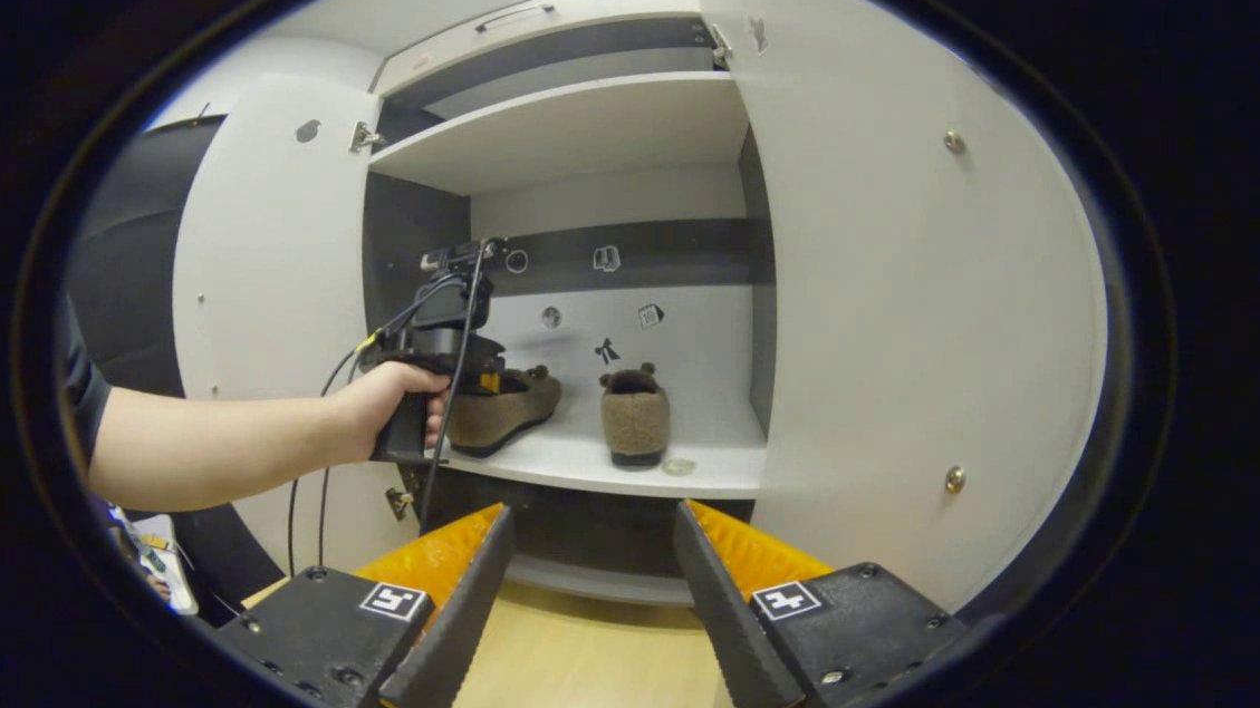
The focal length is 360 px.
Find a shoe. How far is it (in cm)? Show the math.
Location: (635, 397)
Endpoints: (603, 421), (668, 412)
Size in the image = sqrt((668 - 603)^2 + (421 - 412)^2) = 66 px
Real size ≈ 6.7 cm
Depth = focal length * real size / size in the image = 360 * 6.7 / 66 = 36.5 cm
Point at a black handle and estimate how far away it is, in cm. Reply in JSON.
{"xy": [402, 436], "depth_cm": 27.7}
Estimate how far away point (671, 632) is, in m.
0.361
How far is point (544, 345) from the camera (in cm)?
61.7
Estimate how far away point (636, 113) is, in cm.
31.9
